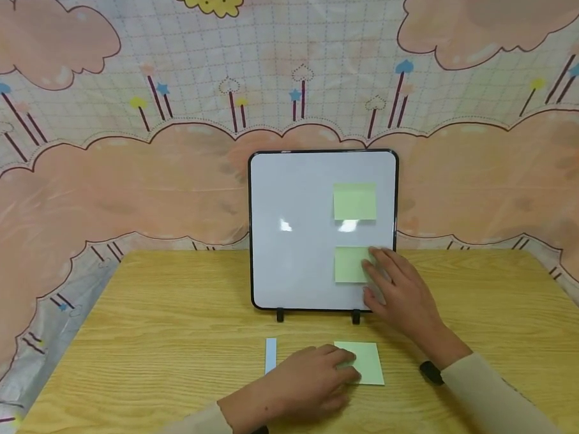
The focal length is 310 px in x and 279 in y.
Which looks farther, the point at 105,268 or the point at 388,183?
the point at 105,268

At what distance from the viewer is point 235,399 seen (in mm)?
404

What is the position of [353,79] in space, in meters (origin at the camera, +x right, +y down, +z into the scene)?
(0.099, -0.235, 0.471)

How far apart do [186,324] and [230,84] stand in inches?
19.88

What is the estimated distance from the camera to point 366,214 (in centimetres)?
58.2

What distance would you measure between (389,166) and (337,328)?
1.167ft

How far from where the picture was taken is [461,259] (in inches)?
28.97

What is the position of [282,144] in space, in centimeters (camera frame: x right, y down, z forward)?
(-1.4, -14.8, 56.2)

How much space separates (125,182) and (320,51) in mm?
451

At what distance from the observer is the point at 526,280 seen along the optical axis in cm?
67.8

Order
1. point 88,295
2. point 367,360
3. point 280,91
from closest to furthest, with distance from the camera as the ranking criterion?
point 280,91, point 367,360, point 88,295

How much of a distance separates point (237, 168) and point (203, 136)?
94 millimetres

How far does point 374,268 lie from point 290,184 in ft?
0.750

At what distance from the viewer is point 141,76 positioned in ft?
1.453

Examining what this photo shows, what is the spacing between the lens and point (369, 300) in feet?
1.833

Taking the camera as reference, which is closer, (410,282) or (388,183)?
(410,282)

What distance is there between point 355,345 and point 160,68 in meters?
0.600

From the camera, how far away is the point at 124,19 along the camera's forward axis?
0.388 meters

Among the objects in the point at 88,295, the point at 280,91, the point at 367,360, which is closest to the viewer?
the point at 280,91

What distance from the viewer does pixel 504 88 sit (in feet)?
1.536

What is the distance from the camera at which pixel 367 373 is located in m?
0.530

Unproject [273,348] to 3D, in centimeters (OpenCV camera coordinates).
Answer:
(-3.1, 26.9, 56.9)

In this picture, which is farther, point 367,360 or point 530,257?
point 530,257
